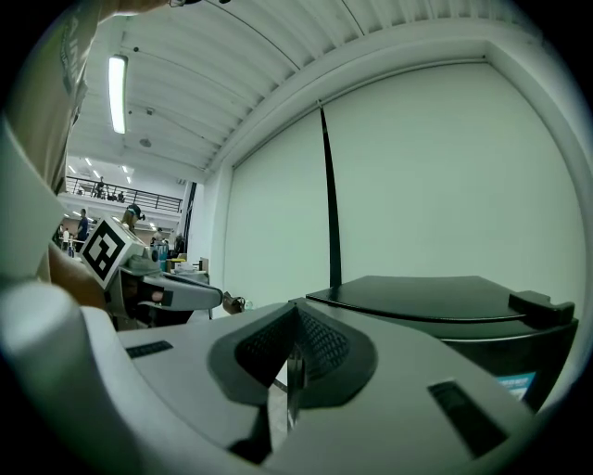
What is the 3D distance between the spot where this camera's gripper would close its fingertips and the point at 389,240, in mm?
792

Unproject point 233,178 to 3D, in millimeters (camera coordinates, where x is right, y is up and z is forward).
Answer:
(-1065, 927, 2125)

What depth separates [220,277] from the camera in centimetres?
184.5

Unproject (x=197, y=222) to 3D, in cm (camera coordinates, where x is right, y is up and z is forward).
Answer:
(-210.2, 25.6, 260.4)

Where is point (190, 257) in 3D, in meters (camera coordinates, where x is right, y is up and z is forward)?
(-2.503, -0.544, 2.806)

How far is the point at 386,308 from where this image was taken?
159mm

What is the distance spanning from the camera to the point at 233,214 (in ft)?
6.215

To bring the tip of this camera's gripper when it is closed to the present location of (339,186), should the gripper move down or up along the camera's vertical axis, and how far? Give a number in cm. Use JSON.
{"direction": "up", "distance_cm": 39.2}

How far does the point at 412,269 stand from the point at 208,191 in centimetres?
310.8

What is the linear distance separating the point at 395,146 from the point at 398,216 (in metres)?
0.467

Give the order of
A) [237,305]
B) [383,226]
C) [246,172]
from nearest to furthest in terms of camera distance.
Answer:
[383,226] < [237,305] < [246,172]

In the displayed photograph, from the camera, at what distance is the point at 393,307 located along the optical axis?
0.158 metres

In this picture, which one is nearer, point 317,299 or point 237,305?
point 317,299

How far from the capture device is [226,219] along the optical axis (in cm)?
202.5

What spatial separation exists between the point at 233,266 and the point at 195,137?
2.168 metres

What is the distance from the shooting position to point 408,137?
0.636 m

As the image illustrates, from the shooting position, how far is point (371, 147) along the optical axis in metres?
0.807

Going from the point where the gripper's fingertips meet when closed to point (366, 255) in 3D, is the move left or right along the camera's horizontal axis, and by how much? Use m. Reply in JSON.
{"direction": "right", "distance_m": 0.422}

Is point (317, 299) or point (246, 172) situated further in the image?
point (246, 172)

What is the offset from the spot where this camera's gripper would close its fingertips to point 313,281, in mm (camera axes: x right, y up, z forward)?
(122, -276, 834)

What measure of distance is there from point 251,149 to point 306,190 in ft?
4.476

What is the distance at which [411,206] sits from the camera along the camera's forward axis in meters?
0.630

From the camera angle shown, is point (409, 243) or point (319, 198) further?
point (319, 198)

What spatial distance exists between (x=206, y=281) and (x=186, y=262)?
2156mm

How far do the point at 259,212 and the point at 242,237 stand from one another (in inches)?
16.35

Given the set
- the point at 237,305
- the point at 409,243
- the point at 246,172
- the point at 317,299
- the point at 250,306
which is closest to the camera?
the point at 317,299

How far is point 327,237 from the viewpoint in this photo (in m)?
0.924
